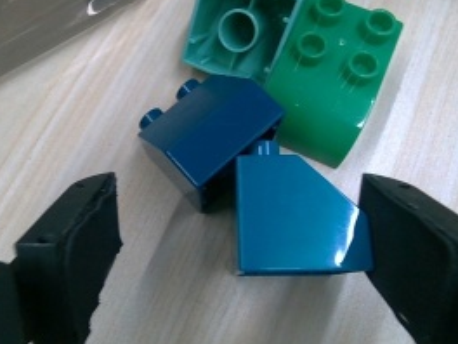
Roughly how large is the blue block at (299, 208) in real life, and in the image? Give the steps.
Actual size ≈ 2.7 cm
Endpoints: (238, 208), (358, 208)
Apparent size = 358 - 238 = 120 px
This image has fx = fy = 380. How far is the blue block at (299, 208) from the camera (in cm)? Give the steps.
Distance = focal length · actual size / apparent size = 380 · 2.7 / 120 = 8.6 cm
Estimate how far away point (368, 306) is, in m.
0.116
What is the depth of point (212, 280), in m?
0.119
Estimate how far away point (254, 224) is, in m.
0.092
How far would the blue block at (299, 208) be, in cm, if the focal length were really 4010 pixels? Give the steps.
Distance = focal length · actual size / apparent size = 4010 · 2.7 / 120 = 90.2 cm
